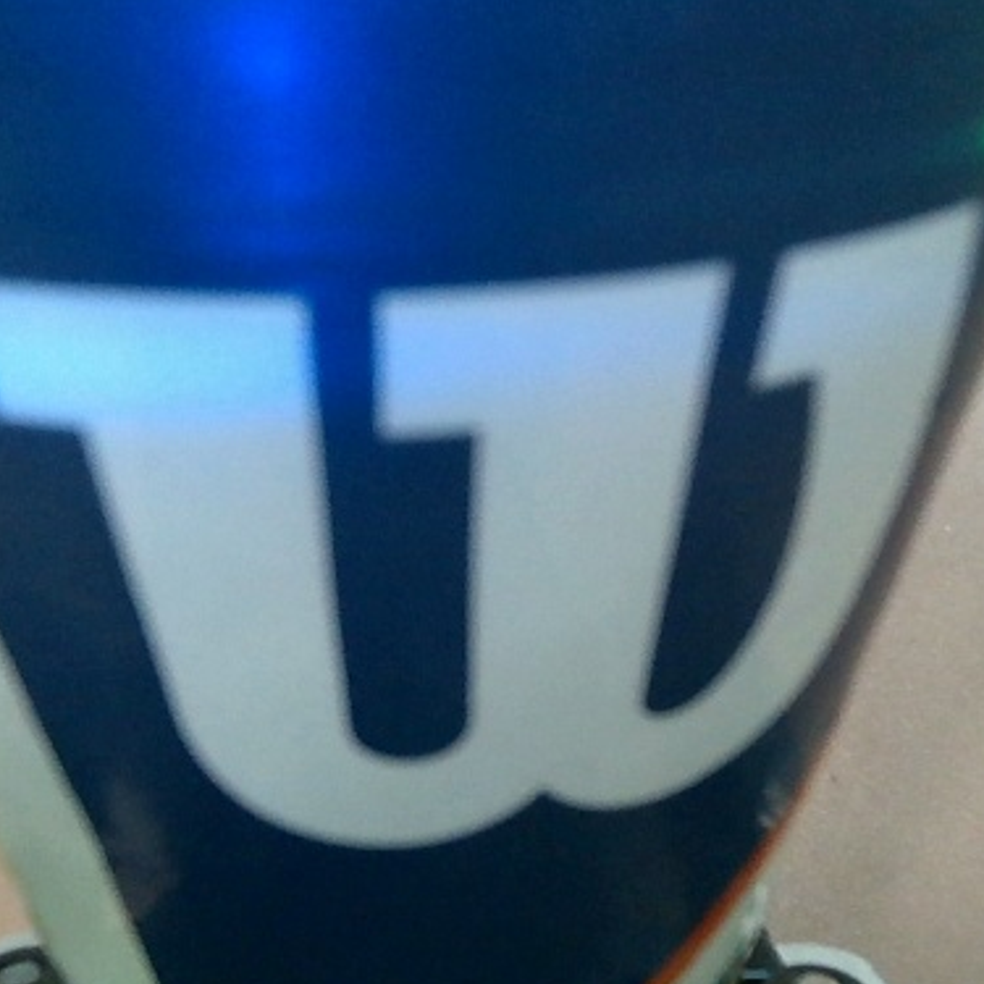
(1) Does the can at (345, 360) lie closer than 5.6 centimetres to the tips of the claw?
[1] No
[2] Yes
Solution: 1
